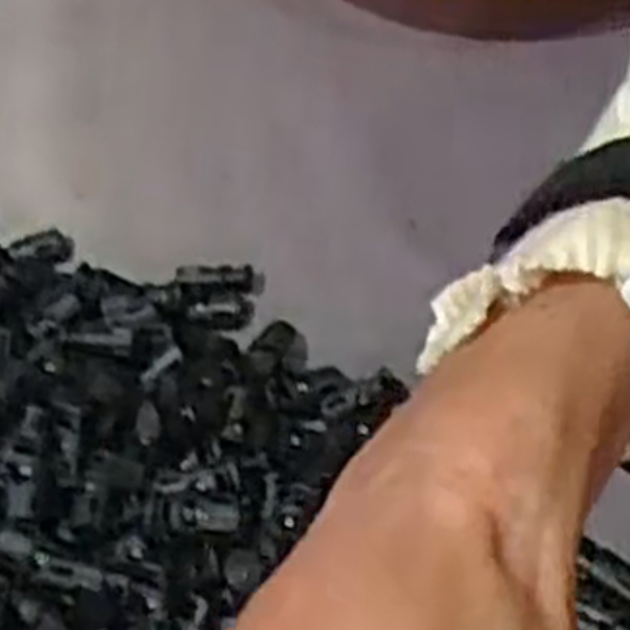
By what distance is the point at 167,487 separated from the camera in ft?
1.355

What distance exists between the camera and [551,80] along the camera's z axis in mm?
544

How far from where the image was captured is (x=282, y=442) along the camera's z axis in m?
0.432

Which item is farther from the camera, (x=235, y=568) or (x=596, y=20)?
(x=596, y=20)

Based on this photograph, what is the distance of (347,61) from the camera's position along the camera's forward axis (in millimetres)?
558

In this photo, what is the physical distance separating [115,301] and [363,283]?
8.8 cm

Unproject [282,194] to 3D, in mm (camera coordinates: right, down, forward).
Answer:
(-12, -47, 513)

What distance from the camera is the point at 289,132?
0.534 meters

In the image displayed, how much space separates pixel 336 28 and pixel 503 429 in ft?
1.293

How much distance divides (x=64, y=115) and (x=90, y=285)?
10.1 centimetres

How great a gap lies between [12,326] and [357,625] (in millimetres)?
306

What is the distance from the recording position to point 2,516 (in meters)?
0.427

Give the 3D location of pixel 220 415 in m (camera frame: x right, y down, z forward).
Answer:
(-0.030, 0.032, 0.434)

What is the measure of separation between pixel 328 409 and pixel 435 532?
0.815 feet

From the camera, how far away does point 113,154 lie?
53.5 centimetres

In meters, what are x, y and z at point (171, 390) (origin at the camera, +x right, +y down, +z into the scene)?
(-0.045, 0.024, 0.434)

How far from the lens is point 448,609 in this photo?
0.607 ft

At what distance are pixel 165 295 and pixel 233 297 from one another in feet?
0.078

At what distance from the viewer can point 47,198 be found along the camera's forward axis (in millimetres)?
540
